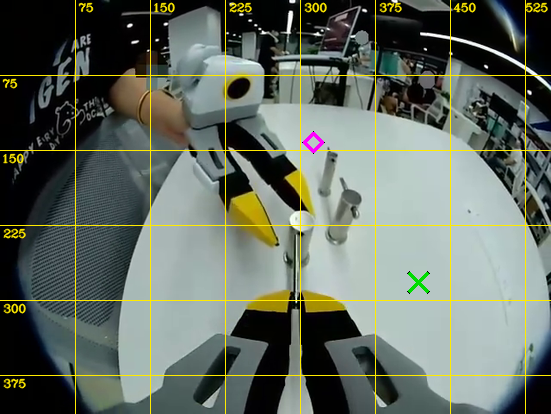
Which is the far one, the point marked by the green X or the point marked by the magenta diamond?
point marked by the magenta diamond
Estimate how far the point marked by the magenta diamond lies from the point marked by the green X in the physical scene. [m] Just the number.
0.304
